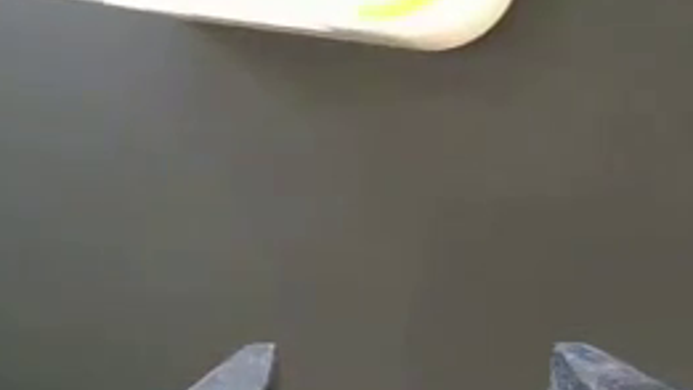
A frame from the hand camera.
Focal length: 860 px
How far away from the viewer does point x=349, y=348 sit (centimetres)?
About 26.4 centimetres.
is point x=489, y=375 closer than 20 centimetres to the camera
no
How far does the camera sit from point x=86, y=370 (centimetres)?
Point x=86, y=370 sits about 29.3 centimetres away.
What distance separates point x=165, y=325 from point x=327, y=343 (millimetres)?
roughly 56 millimetres
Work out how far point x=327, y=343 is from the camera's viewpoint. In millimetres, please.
Roughly 266 millimetres.
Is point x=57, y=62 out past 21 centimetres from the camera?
yes
